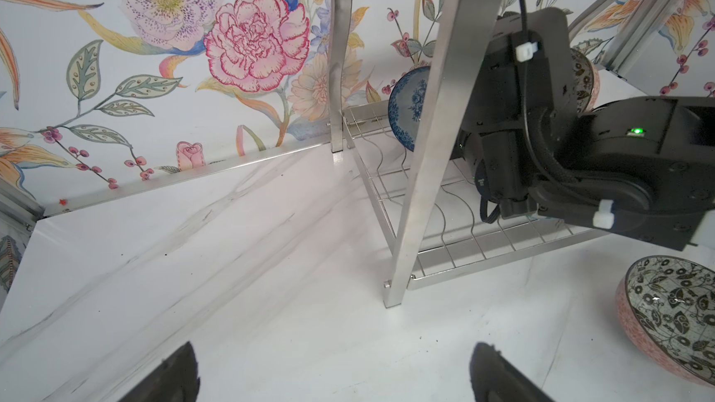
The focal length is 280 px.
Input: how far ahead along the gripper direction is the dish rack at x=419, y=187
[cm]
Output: 10.1
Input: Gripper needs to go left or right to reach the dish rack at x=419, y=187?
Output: right
